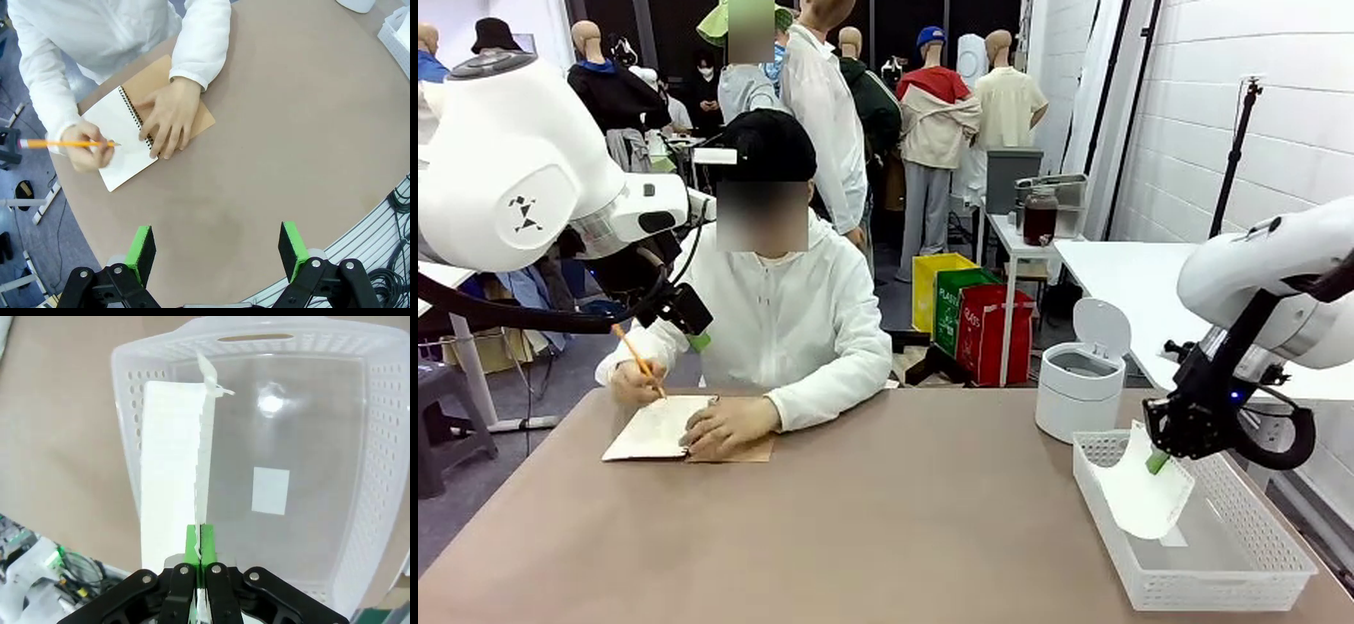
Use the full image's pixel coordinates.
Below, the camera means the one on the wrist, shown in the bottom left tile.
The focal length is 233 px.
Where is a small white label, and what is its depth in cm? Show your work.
Pixel: (270, 489)
Edge pixels: (252, 489), (287, 492)
Size in the image = √((287 - 252)² + (492 - 489)²) = 35 px
True size ≈ 3.6 cm
Depth = focal length × true size / size in the image = 233 × 3.6 / 35 = 24.0 cm
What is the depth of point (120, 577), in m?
0.671
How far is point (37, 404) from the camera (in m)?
0.312
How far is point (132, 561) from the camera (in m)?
0.361
